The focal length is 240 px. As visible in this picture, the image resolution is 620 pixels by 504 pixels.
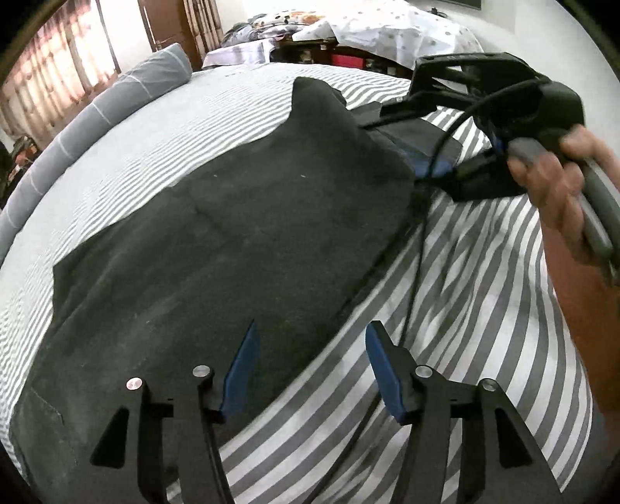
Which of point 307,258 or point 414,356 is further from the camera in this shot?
point 307,258

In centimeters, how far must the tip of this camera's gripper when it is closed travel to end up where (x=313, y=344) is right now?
1.2

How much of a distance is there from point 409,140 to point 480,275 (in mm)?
166

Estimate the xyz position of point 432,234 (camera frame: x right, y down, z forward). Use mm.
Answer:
(92, -21, 163)

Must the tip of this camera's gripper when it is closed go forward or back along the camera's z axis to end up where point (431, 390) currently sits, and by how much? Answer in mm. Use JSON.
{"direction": "back", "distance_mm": 69}

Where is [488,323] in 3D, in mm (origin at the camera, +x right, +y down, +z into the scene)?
(111, 38, 115)

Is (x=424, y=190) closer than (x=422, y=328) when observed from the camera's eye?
No

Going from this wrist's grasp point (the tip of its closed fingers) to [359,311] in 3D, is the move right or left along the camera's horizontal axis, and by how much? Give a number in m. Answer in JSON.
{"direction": "right", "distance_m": 0.030}

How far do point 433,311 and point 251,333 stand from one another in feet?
0.365

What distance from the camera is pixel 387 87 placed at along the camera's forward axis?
1.113 ft

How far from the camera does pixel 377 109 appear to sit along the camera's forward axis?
26.6 centimetres

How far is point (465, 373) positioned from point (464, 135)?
293 mm

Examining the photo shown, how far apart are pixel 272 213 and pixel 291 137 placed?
105 millimetres

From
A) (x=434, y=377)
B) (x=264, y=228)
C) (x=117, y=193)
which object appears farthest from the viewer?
(x=117, y=193)

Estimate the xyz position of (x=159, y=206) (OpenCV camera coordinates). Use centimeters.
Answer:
(-14.6, -5.5, 19.3)

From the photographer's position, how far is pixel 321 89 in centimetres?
19.4

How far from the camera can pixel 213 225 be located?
173 mm

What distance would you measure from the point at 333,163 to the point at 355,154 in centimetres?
2.1

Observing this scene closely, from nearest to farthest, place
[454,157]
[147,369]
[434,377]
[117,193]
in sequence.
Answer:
[434,377]
[147,369]
[454,157]
[117,193]

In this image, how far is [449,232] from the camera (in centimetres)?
16.2

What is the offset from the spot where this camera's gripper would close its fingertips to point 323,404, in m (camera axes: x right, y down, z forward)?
(0.008, 0.045, -0.013)

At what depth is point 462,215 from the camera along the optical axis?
0.167m

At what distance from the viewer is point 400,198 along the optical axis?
0.177 metres

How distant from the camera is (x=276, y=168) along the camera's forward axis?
204 millimetres

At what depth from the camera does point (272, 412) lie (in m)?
0.115

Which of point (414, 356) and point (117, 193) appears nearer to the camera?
point (414, 356)

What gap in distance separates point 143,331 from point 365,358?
14.9cm
